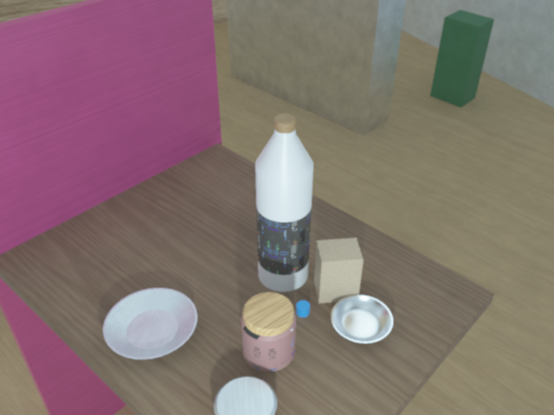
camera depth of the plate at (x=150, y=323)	907 mm
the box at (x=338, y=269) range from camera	898 mm
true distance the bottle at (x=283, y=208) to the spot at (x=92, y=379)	805 mm
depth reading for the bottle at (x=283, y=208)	853 mm
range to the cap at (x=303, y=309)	912 mm
